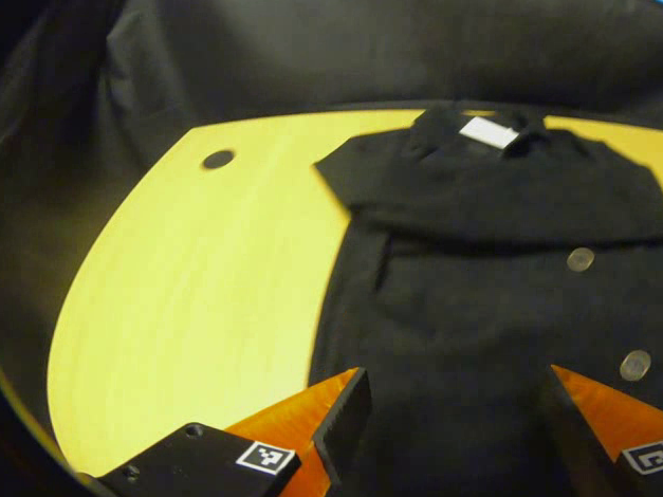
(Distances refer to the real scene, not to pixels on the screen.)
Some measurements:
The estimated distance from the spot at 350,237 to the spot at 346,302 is 71 mm.
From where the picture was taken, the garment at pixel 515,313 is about 201 mm away.
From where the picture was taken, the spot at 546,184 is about 270 mm away.
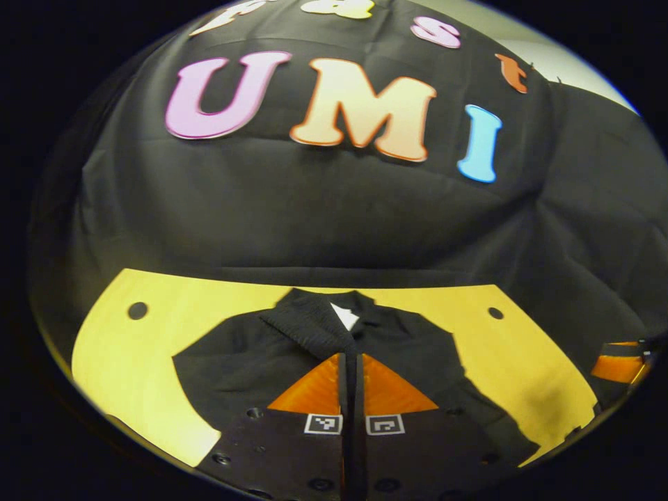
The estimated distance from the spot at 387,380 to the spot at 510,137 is 833 mm.
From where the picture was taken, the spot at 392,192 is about 524 mm away.
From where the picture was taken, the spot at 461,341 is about 333 mm away.
